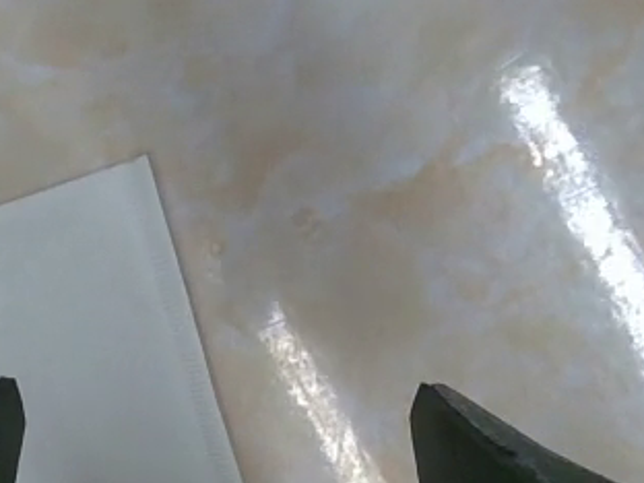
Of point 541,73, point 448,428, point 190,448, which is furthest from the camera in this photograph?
point 190,448

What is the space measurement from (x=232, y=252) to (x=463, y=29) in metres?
0.088

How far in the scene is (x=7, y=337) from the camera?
0.805ft

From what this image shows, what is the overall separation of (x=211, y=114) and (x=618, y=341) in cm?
13.0

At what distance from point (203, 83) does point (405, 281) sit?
0.080 meters

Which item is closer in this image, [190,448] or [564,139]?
[564,139]

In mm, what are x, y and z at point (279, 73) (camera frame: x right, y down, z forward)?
(-12, -46, 227)

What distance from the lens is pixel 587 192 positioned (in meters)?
0.226

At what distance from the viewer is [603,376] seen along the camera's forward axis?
23.2 cm

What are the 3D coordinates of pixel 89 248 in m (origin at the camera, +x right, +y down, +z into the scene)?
(-0.070, 0.002, 0.239)

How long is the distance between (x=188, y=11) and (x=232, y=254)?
70 mm

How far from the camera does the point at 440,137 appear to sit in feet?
0.743

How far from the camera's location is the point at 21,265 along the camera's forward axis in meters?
0.241

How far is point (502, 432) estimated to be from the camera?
0.118 metres

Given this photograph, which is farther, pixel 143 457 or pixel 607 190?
pixel 143 457

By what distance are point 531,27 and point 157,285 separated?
0.411ft

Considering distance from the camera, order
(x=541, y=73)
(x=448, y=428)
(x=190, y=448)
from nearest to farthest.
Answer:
(x=448, y=428), (x=541, y=73), (x=190, y=448)

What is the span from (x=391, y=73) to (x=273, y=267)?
0.063 m

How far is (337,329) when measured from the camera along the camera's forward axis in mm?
237

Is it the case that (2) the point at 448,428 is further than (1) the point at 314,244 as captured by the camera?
No

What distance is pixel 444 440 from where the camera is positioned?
129 mm

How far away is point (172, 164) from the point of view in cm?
23.3

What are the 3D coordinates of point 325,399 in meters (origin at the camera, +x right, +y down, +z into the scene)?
(0.001, 0.047, 0.240)
